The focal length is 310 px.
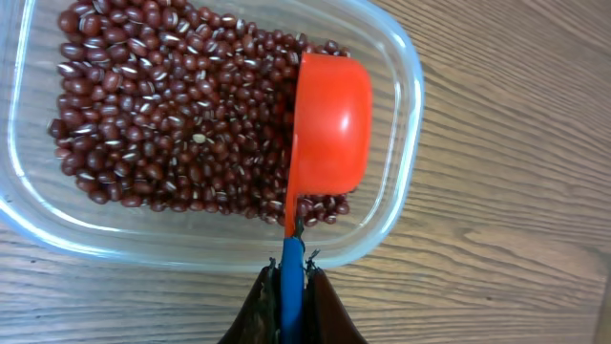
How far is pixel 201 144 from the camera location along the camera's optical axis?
0.147 metres

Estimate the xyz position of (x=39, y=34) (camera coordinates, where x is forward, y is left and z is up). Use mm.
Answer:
(146, 125, 65)

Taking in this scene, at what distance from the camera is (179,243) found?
18.0 cm

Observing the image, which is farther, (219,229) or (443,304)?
(443,304)

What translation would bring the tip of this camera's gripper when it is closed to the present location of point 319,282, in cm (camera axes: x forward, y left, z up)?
(-1.5, -0.4, 0.6)

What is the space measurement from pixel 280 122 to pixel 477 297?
25.6cm

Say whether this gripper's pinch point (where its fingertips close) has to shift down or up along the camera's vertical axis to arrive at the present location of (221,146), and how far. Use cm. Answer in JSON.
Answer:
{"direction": "up", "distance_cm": 4.6}

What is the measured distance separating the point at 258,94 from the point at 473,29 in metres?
0.200

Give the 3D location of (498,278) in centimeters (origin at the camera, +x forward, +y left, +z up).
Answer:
(29.2, -18.6, -10.2)

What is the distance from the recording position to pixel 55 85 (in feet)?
0.495

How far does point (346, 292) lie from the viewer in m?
0.228

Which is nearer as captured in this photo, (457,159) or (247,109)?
(247,109)

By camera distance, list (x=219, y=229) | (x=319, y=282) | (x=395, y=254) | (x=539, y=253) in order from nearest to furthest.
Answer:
(x=319, y=282) → (x=219, y=229) → (x=395, y=254) → (x=539, y=253)

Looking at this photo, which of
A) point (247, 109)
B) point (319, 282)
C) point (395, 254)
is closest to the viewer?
point (319, 282)

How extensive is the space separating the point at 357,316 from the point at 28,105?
0.788 ft

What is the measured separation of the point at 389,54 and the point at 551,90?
0.632 feet

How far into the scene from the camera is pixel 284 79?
0.158 m

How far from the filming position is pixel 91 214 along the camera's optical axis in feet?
0.531

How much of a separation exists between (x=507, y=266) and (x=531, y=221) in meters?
0.051

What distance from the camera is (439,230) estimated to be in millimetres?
257

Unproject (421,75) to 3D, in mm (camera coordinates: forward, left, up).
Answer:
(228, -88, 71)

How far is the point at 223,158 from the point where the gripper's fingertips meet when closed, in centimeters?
7.9

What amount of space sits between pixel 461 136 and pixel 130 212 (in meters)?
0.246

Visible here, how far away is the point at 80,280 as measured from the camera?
16.3cm

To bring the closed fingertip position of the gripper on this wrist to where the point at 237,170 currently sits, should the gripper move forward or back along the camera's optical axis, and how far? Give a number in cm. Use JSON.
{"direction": "forward", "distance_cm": 5.9}

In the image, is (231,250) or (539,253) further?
(539,253)

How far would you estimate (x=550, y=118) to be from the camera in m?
0.296
